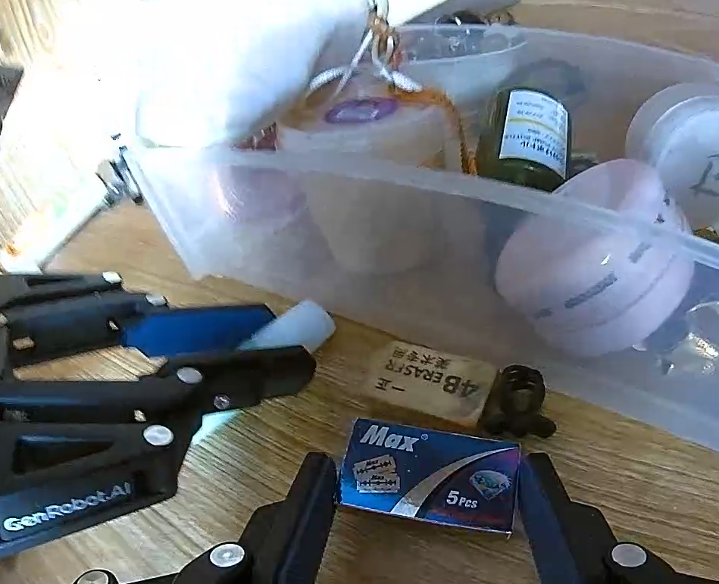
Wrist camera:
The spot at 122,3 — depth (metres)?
0.272 metres.
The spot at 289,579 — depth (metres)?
0.070 metres.
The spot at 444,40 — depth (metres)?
0.235 metres.
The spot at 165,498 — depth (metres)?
0.096 metres.
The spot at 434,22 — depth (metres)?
0.270 metres.
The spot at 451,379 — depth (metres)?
0.142 metres.
